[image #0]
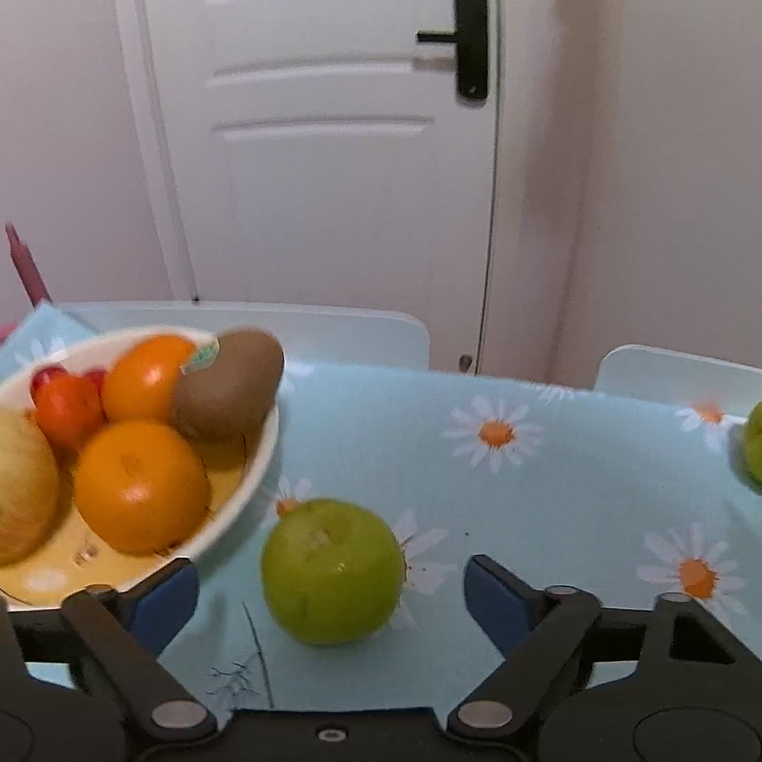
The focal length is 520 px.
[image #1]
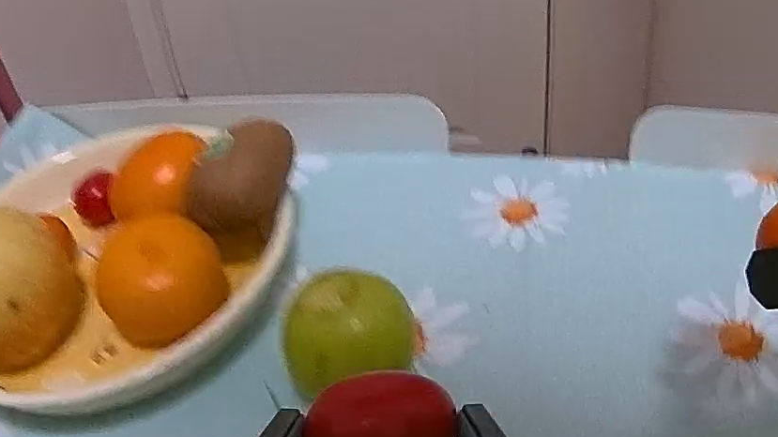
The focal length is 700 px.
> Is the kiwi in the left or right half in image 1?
Left
